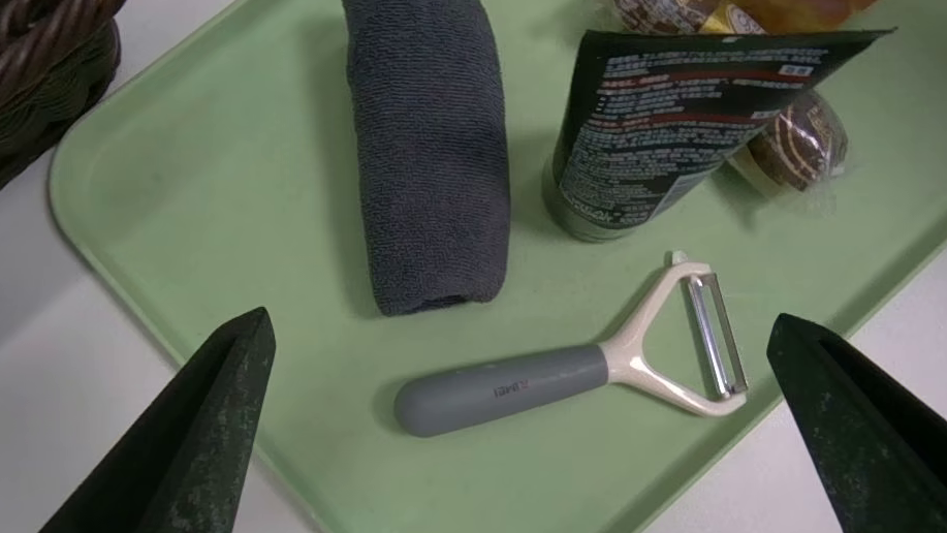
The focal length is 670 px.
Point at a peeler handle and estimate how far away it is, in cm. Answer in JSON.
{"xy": [452, 401], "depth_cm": 25.5}
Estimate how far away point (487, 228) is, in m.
0.246
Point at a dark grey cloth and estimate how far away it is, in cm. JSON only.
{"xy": [424, 65], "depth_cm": 23.5}
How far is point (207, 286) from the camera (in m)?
0.269
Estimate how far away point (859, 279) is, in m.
0.293
